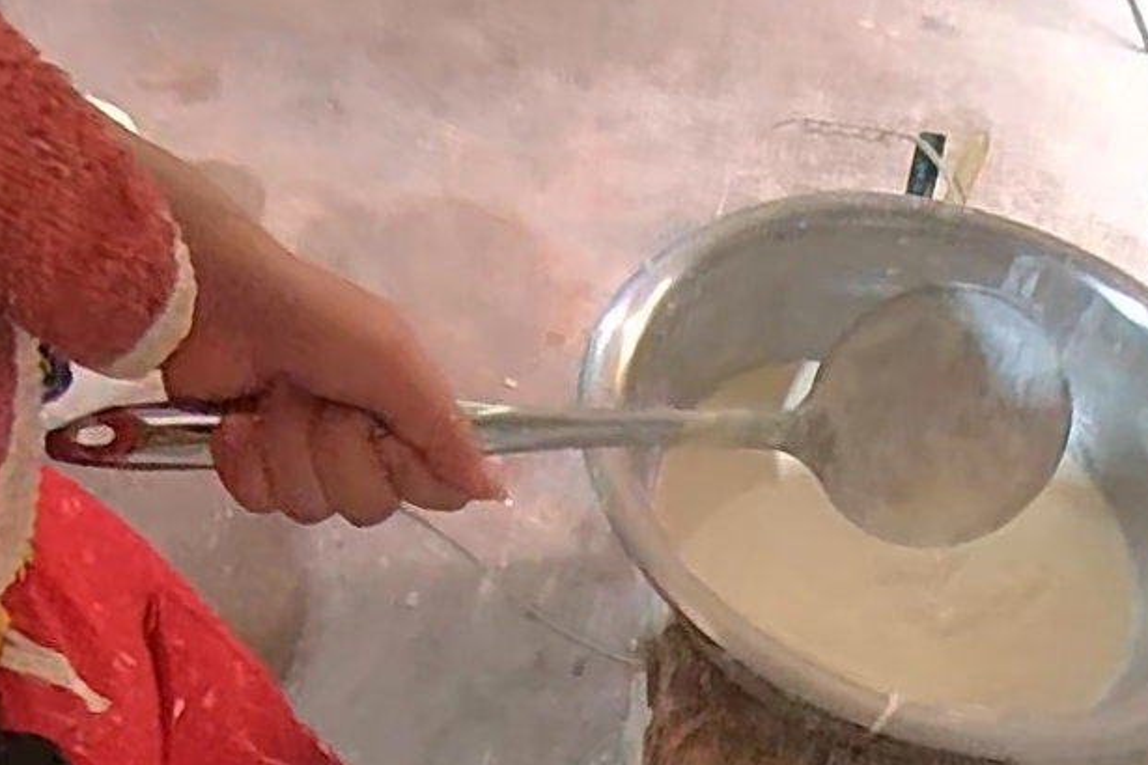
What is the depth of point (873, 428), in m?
0.369
